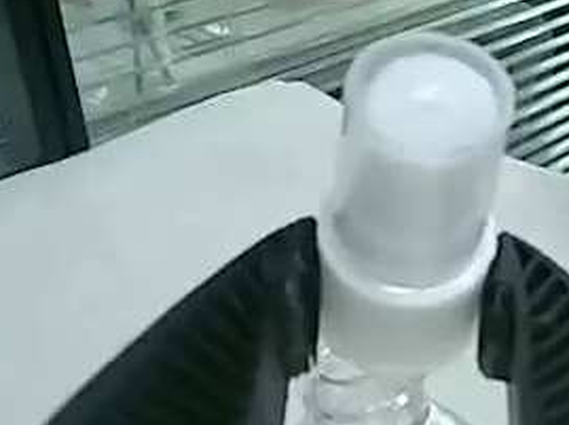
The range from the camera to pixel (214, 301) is 113 mm.
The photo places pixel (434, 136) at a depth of 118 mm.
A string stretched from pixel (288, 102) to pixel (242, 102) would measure 37 mm.
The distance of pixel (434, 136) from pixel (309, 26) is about 860 mm.
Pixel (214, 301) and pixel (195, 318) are 4 mm apart.
